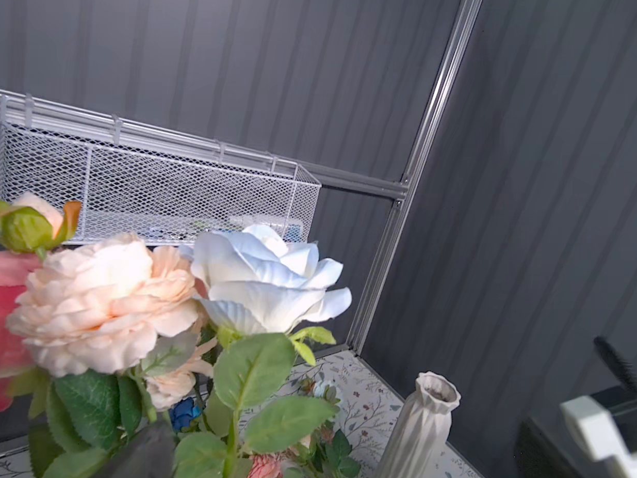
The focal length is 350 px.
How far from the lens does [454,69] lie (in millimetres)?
819

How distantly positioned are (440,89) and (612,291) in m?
0.552

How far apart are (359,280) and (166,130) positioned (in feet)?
2.017

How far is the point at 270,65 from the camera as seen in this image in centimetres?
58.2

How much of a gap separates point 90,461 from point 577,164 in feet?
2.618

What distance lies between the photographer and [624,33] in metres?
0.580

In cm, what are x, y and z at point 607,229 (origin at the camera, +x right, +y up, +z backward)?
(53.0, 1.6, -59.6)

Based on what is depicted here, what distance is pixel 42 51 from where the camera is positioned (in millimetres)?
421

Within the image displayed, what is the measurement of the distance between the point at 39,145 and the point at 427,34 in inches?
29.22

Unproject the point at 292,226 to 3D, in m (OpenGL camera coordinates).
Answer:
(-0.042, 0.020, -0.612)

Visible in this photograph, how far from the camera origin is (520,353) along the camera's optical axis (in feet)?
2.321

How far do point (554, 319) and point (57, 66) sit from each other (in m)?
0.878

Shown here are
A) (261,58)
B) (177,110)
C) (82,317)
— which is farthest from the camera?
(261,58)

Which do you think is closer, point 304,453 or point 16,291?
point 16,291

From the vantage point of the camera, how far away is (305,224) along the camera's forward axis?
2.048 feet

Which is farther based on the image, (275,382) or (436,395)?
(436,395)

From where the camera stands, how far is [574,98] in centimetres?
63.7

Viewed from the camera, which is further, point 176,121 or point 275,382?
point 176,121

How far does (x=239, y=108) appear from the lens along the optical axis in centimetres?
58.0

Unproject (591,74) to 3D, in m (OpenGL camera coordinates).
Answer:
(0.516, 0.290, -0.616)

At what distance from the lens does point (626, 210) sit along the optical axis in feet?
1.889

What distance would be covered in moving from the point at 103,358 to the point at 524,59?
86.8 centimetres

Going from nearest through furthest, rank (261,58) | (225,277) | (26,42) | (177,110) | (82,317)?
1. (82,317)
2. (225,277)
3. (26,42)
4. (177,110)
5. (261,58)
